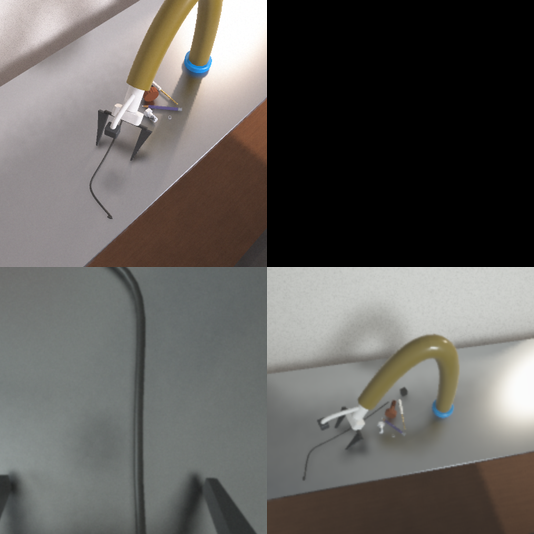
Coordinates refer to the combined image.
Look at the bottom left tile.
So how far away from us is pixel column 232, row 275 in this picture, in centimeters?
The camera is 17.1cm from pixel column 232, row 275.
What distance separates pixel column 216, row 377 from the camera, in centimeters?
It's roughly 15.8cm from the lens.
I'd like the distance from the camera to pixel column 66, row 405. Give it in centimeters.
Estimated at 14.3cm.
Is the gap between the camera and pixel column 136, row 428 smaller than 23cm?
Yes.
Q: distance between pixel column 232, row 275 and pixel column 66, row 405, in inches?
approx 5.1in
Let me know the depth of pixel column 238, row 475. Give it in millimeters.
Approximately 150mm.
